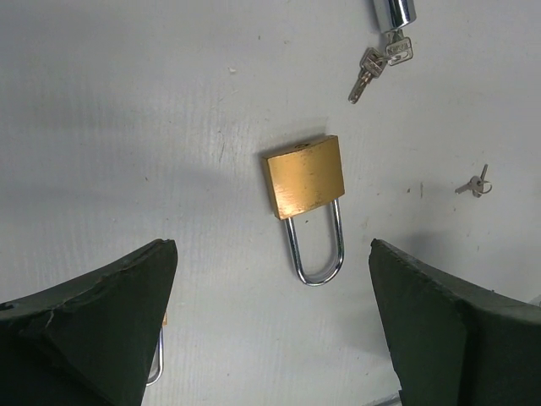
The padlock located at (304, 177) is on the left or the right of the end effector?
Right for the padlock located at (304, 177).

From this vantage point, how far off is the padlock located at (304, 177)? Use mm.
225 mm or so.

